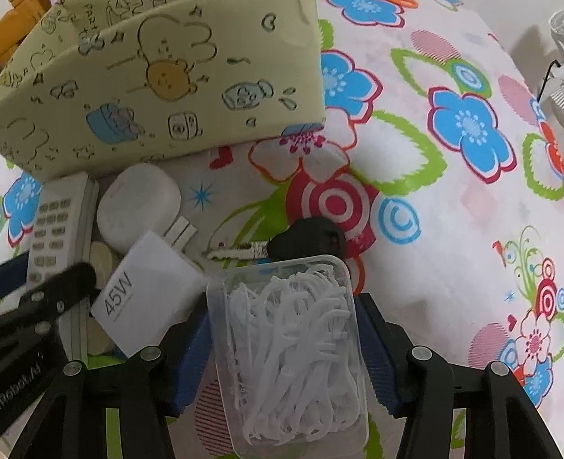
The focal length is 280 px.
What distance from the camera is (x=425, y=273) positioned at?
0.136m

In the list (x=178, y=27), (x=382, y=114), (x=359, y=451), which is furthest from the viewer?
(x=382, y=114)

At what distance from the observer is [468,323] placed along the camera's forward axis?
12.5 cm

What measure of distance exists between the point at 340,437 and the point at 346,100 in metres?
0.196

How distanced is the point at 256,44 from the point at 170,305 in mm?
116

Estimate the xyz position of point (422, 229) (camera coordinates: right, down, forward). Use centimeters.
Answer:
(7.9, 0.0, 14.3)

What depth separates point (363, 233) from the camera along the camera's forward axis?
0.474 feet

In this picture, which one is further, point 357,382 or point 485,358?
point 485,358

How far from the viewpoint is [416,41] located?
0.632 feet

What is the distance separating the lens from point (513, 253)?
0.439ft

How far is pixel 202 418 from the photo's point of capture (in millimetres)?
120

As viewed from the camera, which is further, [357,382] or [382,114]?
[382,114]

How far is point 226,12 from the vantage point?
7.5 centimetres

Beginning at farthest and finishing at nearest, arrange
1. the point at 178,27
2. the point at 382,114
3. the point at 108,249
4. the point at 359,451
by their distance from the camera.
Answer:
the point at 382,114, the point at 108,249, the point at 359,451, the point at 178,27

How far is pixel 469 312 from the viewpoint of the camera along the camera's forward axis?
12.7 cm

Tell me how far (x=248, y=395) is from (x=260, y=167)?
0.394 ft

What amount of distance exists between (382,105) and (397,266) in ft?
0.358

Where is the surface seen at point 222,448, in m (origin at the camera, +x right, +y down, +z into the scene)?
(-0.033, 0.118, 0.114)

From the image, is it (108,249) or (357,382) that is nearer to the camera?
(357,382)

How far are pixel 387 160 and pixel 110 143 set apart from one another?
163mm

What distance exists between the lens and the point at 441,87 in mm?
174

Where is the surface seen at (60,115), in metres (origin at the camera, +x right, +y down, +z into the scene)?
(-0.110, -0.056, 0.097)

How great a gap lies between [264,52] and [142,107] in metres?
0.063
